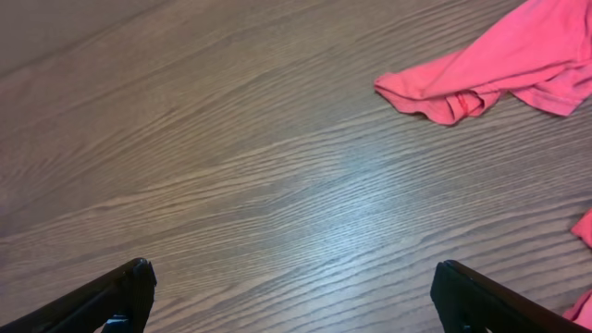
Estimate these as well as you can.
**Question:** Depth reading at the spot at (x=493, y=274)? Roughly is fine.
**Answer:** about 292 millimeters

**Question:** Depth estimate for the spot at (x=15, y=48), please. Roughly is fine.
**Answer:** about 604 millimeters

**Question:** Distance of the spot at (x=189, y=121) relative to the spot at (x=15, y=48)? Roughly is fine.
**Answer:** about 459 millimeters

